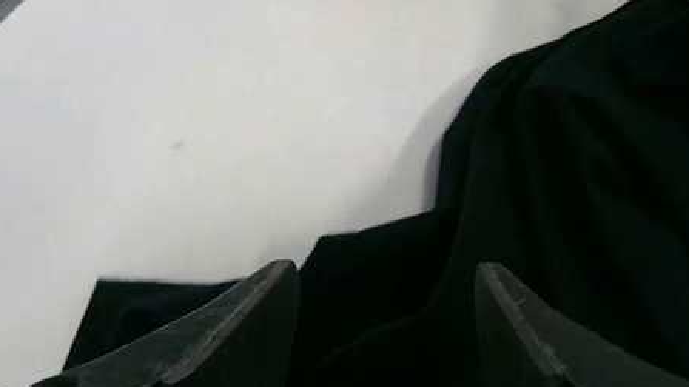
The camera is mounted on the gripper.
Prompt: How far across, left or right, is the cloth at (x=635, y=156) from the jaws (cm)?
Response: 9.9 right

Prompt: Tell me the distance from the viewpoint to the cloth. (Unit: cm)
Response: 24.7

